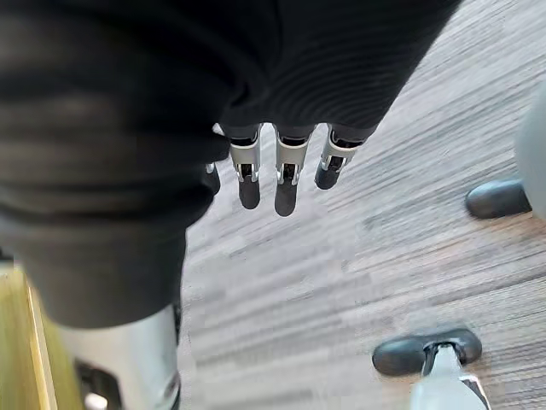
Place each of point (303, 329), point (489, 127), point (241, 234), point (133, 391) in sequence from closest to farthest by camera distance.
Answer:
1. point (133, 391)
2. point (489, 127)
3. point (303, 329)
4. point (241, 234)

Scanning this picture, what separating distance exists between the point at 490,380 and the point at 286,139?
58.3cm

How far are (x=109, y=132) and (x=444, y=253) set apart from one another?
1.869 feet

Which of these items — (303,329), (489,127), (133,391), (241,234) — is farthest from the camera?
(241,234)

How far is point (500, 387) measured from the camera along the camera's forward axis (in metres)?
0.423

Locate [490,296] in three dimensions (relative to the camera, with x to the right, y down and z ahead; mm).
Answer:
(390, 139, 441)

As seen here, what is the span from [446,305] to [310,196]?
0.336m

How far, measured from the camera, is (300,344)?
585mm

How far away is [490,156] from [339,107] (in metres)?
0.553

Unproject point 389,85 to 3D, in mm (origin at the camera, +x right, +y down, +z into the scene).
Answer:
(30, -32, 63)

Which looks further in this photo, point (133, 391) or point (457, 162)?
point (457, 162)

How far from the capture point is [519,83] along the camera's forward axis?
447 millimetres

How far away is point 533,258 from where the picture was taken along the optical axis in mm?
419

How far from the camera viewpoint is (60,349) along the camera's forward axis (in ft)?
1.844

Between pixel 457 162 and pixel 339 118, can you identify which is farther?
pixel 457 162

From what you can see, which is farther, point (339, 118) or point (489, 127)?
point (489, 127)

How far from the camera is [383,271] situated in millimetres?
520

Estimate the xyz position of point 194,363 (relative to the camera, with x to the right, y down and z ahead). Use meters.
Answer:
(-0.201, 0.416, 0.725)

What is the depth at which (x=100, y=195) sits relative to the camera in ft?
0.148

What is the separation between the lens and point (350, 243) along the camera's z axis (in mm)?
552

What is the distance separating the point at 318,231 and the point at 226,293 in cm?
30.4

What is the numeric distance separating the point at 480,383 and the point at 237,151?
0.590 m

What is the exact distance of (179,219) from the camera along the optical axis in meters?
0.055
